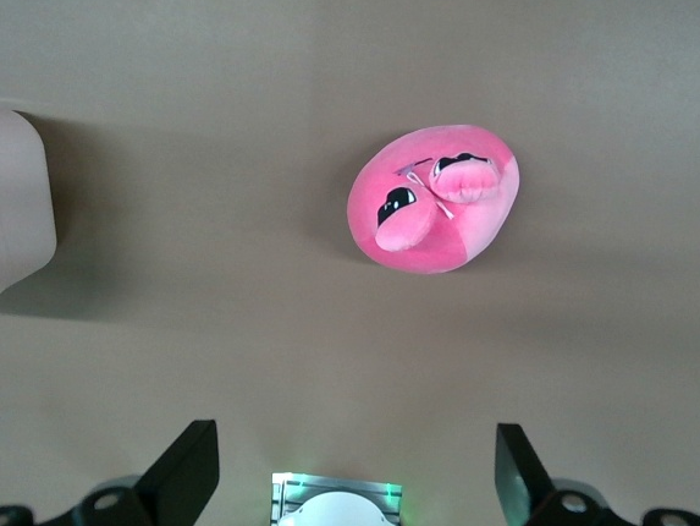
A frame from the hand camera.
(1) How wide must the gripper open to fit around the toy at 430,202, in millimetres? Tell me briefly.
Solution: Approximately 177 millimeters.
